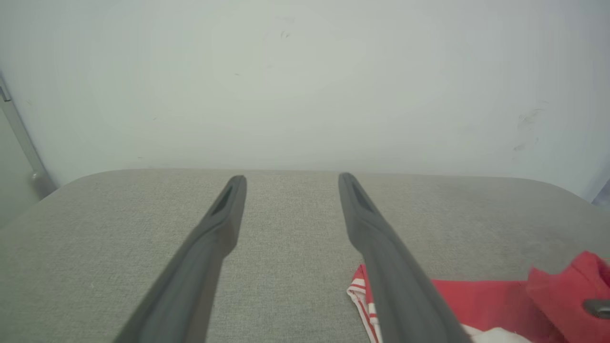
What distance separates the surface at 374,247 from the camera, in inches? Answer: about 2.8 inches
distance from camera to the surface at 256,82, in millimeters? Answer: about 563 millimeters
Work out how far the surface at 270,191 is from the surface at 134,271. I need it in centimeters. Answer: about 21.5 centimeters
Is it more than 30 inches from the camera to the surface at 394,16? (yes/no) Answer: no
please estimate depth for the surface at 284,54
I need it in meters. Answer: about 0.538 meters
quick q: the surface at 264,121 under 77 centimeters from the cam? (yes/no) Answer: yes
